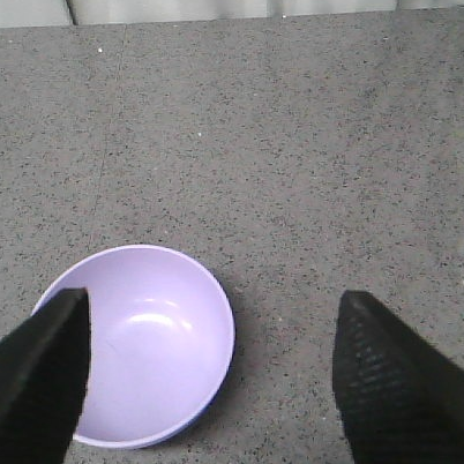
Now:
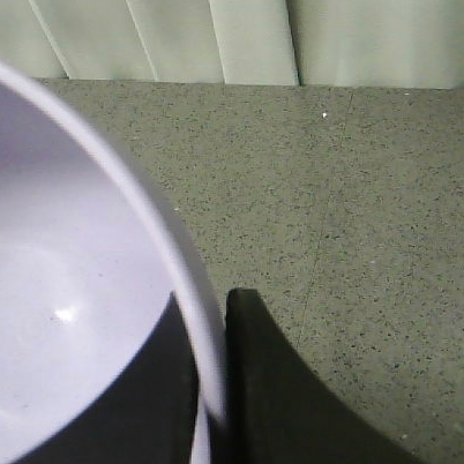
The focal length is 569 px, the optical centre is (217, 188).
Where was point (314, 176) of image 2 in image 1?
[94, 103]
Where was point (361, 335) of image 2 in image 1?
[148, 231]
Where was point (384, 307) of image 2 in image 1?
[168, 205]
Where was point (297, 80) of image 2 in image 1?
[70, 20]
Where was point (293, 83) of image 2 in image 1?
[67, 23]
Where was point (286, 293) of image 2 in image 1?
[74, 209]
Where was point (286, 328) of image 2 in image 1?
[76, 240]
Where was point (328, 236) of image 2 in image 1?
[112, 153]
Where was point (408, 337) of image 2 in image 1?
[190, 225]
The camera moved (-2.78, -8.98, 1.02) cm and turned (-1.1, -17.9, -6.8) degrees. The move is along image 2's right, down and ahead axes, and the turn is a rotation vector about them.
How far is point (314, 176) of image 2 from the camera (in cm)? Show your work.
Match in image 1: (94, 103)
Lens distortion: small
With the camera's turn undone = (94, 103) rotated by (1.1, 17.9, 6.8) degrees = (285, 90)
Shift in y = 90 - 176 = -86 px
Pixels from centre = 90 - 188 = -98 px
Depth = (focal length × move down - pixels from centre × move ahead) / shift = (569 × (-8.98) - (-98) × 1.02) / (-86) = (-5109.62 - (-99.96)) / (-86) = -5009.66 / (-86) = 58.3 cm
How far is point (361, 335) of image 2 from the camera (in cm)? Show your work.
Match in image 1: (148, 231)
Lens distortion: small
With the camera's turn undone = (148, 231) rotated by (1.1, 17.9, 6.8) degrees = (323, 222)
Shift in y = 222 - 335 = -113 px
Pixels from centre = 222 - 188 = 34 px
Depth = (focal length × move down - pixels from centre × move ahead) / shift = (569 × (-8.98) - 34 × 1.02) / (-113) = (-5109.62 - 34.68) / (-113) = -5144.3 / (-113) = 45.5 cm
